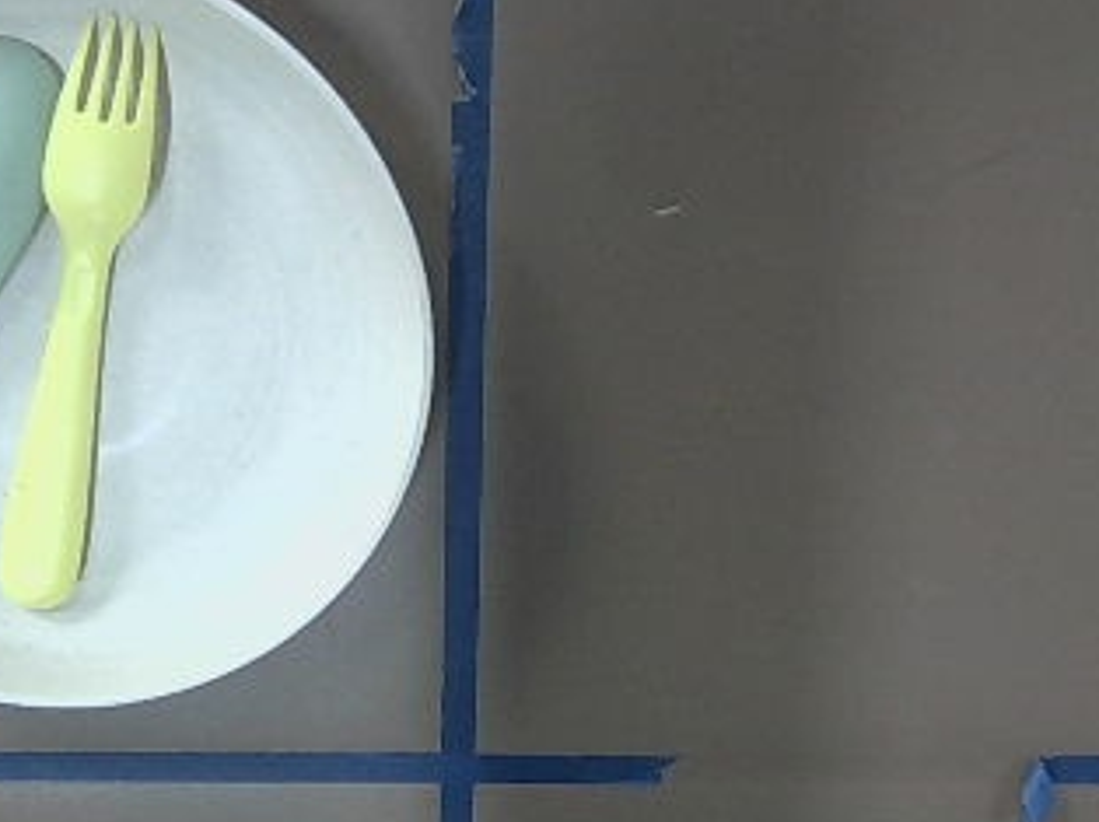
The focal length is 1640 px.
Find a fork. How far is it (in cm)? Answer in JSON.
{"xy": [75, 351], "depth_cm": 41.9}
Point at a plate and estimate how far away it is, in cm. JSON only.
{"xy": [260, 386], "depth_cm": 43.1}
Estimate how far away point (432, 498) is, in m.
0.45
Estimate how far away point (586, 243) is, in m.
0.42
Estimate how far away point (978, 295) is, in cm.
42.4
